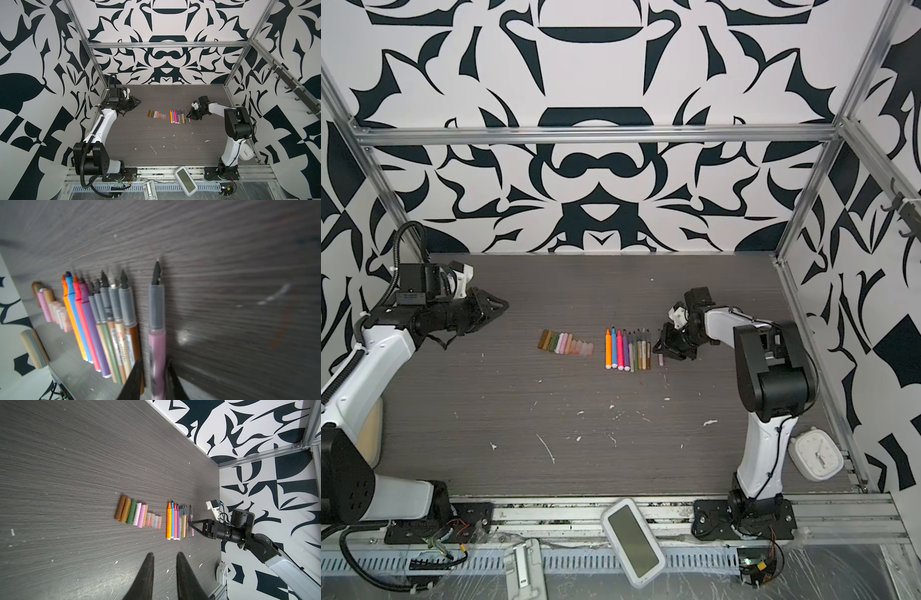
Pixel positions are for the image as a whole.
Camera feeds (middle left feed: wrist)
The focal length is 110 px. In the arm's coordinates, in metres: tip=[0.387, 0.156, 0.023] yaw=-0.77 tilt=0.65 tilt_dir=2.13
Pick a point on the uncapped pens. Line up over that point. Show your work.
Uncapped pens: at (104, 321)
Spot straight below the gripper: (153, 365)
Gap right in the image ~ -0.057 m
Gap up in the image ~ 0.024 m
Image right, in the arm's axes = (cos(yaw), sin(yaw)) = (cos(-0.77), sin(-0.77)) = (0.718, -0.696)
Image up, in the arm's axes = (-sin(yaw), cos(yaw)) = (0.696, 0.718)
Move = gap right * image right + gap up * image up = -0.057 * (0.718, -0.696) + 0.024 * (0.696, 0.718) = (-0.024, 0.057) m
New position = tip + move = (0.387, 0.156) + (-0.024, 0.057) = (0.363, 0.213) m
Length of the move = sqrt((-0.024)**2 + 0.057**2) = 0.062 m
Lined up already (within 0.02 m)? 0.062 >= 0.02, so no
